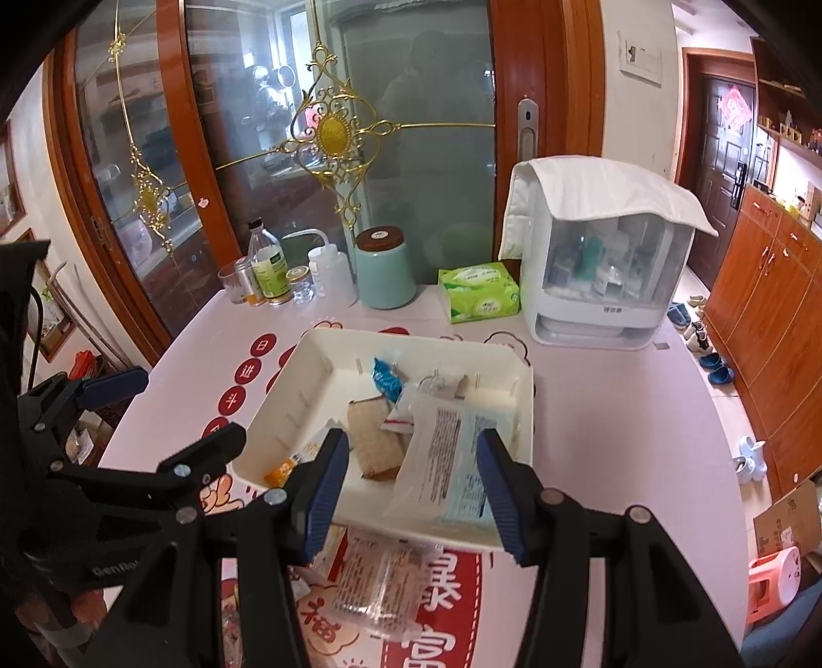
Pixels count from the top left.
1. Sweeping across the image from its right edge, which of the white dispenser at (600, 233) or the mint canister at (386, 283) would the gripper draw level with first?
the white dispenser
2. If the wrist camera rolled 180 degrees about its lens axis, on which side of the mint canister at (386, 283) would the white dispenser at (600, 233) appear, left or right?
left
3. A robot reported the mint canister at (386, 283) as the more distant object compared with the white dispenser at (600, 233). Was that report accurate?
yes
